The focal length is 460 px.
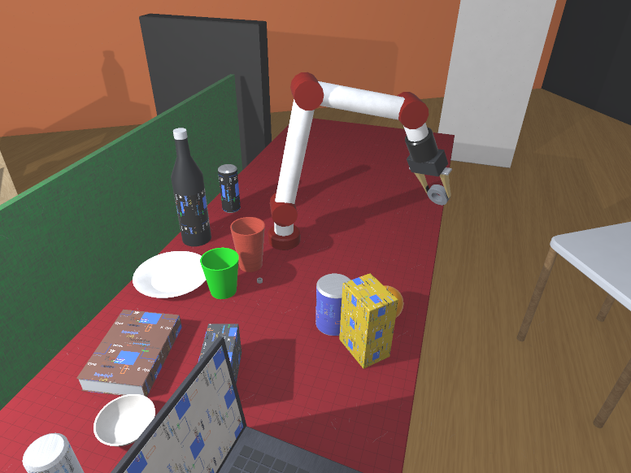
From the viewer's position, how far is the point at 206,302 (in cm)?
101.3

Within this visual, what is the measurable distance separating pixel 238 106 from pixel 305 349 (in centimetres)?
156.6

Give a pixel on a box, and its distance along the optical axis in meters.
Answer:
(367, 319), 0.798 meters

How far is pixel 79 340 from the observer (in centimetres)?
91.7

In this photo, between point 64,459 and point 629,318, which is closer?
point 64,459

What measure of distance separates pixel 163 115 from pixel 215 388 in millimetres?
1179

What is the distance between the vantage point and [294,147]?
1.045 metres

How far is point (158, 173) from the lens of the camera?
5.255 ft

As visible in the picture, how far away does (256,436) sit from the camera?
0.736 metres

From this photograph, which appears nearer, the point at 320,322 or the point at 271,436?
the point at 271,436

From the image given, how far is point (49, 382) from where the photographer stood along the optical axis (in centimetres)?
83.1

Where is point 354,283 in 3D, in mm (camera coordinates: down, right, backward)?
(86, 72, -844)

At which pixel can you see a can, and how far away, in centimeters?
[229, 188], 128.2 centimeters

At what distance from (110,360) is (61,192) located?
58.2cm

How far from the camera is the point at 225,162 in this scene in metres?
2.080

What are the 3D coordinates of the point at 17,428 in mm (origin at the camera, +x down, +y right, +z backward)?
(318, -493, -754)

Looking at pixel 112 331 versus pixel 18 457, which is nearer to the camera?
pixel 18 457

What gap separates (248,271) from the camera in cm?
110.2

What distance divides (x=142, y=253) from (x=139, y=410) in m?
0.901
